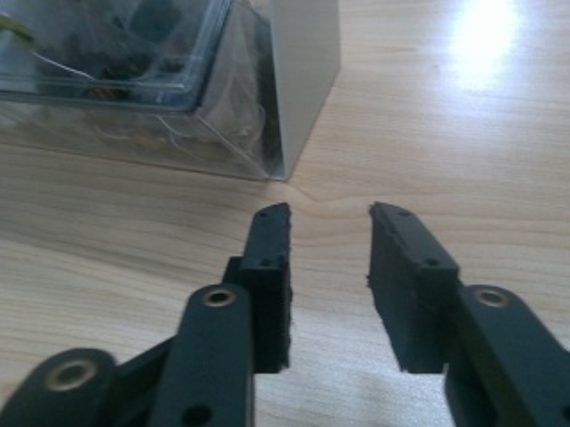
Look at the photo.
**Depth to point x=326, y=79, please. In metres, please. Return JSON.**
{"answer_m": 0.254}

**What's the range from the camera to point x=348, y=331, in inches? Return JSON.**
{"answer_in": 6.1}

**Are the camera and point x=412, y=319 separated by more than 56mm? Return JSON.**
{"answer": true}

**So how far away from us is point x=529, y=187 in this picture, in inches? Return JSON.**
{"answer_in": 7.3}

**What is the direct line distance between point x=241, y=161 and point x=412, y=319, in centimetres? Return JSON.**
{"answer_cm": 12.8}

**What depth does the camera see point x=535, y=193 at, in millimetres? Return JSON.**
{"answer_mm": 184}

